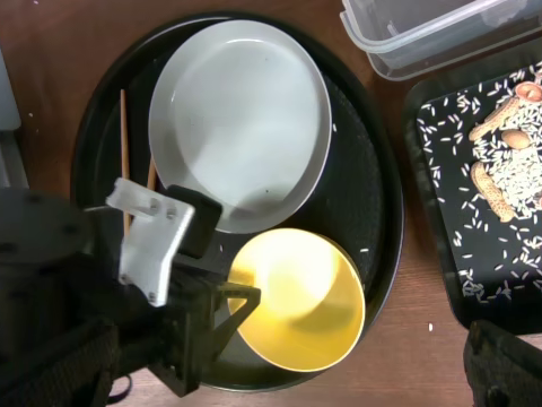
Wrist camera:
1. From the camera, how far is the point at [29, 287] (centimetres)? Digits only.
15.2
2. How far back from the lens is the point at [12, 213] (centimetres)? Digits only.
17.0
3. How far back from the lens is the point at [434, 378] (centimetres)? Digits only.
30.5
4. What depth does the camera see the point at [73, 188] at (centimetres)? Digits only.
42.6
